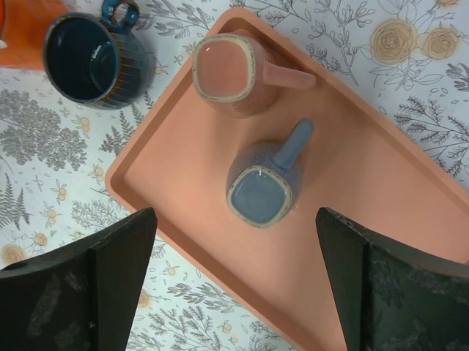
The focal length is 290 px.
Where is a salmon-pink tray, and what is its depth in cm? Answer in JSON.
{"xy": [367, 172], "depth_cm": 27.4}
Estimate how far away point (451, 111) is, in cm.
26.4
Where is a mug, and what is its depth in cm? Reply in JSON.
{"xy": [97, 63], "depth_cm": 30.4}
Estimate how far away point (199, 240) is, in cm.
32.0
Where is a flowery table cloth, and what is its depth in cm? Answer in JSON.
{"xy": [399, 51], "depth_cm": 26.1}
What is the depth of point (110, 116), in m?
0.323
